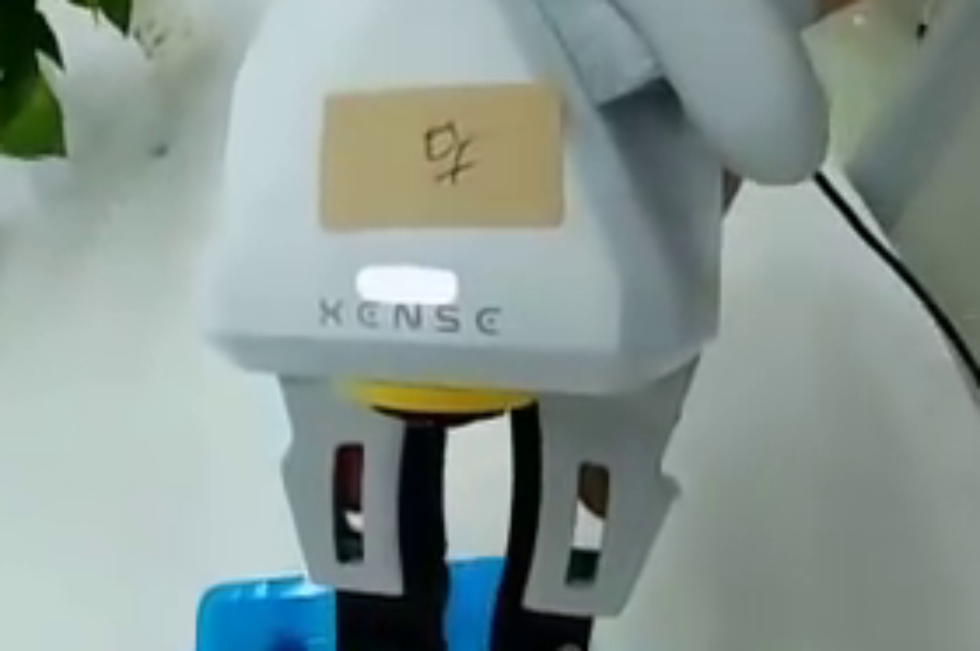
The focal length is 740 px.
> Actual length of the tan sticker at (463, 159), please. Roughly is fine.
It's about 24 mm long.
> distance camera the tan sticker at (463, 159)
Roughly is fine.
About 72 mm from the camera.
